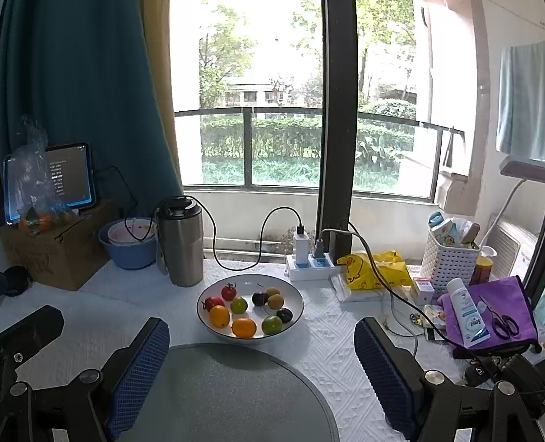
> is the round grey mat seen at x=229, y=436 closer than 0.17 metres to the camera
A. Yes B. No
B
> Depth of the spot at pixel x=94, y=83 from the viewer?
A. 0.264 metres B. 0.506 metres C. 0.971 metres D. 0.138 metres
B
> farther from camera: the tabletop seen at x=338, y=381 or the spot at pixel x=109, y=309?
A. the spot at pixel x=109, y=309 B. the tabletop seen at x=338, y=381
A
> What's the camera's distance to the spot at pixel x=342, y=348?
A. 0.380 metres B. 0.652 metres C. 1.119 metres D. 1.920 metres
A
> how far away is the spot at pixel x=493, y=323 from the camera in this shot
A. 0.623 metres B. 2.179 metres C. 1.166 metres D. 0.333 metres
D
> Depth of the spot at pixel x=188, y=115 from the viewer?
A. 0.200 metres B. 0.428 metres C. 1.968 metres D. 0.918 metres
C
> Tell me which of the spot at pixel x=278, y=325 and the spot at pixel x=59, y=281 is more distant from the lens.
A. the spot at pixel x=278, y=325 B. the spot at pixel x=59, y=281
B
